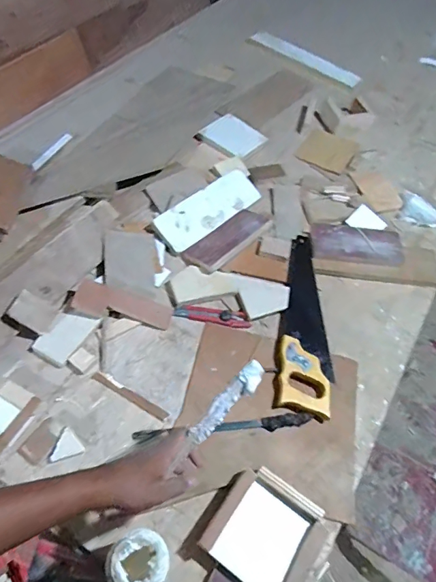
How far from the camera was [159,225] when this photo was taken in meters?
0.94

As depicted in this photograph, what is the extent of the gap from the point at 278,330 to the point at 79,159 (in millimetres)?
602

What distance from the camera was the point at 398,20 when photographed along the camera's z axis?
5.242 ft

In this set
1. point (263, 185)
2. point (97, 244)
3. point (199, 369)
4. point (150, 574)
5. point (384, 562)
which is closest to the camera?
point (150, 574)

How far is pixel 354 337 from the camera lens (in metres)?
0.88

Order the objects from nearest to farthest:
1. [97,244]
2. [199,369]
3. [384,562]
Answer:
[199,369] < [97,244] < [384,562]

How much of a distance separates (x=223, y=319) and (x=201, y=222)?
0.25 metres

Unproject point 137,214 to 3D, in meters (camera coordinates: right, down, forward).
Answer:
(-0.184, -0.174, 0.970)

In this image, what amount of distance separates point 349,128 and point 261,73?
13.44 inches

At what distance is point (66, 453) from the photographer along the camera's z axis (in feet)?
2.25

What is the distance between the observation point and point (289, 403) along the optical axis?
761mm

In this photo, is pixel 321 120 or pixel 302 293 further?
pixel 321 120

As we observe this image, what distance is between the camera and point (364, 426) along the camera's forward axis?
78.8 cm

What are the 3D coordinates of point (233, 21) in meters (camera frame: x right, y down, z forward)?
(0.057, -1.007, 1.593)

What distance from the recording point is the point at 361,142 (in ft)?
3.95

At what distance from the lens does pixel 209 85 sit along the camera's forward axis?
1218 millimetres

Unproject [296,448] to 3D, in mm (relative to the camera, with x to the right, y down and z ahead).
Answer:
(136, 274, 743)

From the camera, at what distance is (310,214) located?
1.03 m

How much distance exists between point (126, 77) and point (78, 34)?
81.4 cm

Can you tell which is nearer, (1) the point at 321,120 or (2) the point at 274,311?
(2) the point at 274,311

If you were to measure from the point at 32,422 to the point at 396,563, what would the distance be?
1075 mm

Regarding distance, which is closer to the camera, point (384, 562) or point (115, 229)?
point (115, 229)

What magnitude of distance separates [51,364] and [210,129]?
730mm
